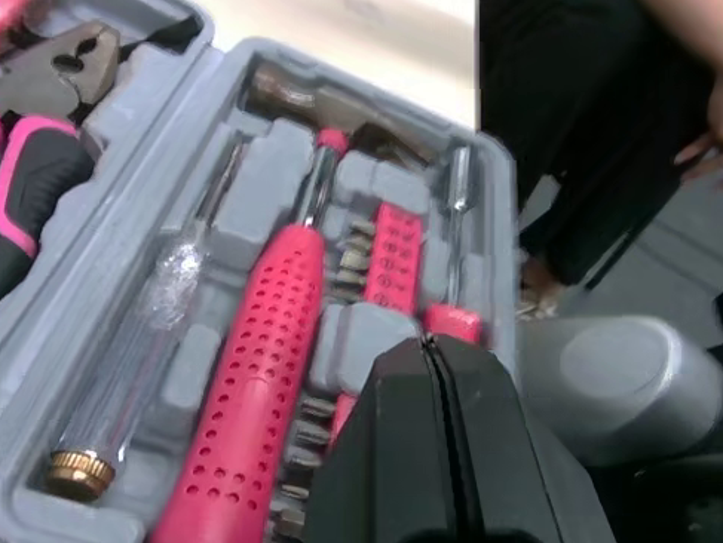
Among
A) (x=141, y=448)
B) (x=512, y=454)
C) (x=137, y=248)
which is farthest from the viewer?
(x=137, y=248)

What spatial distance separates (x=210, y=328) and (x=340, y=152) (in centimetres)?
9.3

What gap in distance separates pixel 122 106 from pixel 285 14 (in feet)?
0.45

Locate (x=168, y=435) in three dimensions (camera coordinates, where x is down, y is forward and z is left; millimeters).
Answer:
(40, 141, 47)

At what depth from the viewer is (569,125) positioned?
798mm

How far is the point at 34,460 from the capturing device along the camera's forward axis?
0.393 ft

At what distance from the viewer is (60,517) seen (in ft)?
0.38

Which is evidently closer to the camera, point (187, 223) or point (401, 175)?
point (187, 223)

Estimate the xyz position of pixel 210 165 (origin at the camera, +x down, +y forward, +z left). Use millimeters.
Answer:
(-34, 192, 49)

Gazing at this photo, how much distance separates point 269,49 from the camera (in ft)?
0.78

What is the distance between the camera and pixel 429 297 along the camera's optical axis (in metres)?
0.19

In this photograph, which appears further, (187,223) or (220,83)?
(220,83)

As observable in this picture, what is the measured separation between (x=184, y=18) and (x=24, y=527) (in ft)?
0.62

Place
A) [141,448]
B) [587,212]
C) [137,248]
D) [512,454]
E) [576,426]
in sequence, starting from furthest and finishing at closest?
[587,212], [576,426], [137,248], [141,448], [512,454]

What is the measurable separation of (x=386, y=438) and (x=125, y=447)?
93 mm

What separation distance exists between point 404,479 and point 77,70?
0.19 metres

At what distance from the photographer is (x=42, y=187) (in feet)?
0.53

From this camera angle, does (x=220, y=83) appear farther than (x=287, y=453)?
Yes

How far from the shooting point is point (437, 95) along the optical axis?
0.31 m

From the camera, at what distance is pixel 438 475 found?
0.199ft

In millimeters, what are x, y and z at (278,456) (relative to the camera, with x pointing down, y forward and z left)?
(45, 142, 21)

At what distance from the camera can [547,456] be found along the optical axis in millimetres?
63

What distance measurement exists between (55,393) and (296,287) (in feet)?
0.22
